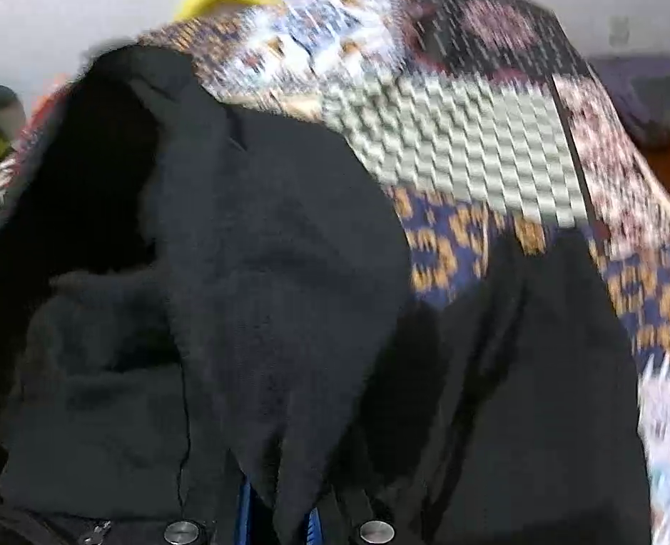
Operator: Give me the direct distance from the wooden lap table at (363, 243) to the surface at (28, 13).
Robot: I can't answer that: there isn't a wooden lap table in the photo.
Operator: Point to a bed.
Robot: (496, 116)
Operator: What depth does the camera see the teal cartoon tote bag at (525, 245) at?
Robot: I can't tell, because I don't see any teal cartoon tote bag.
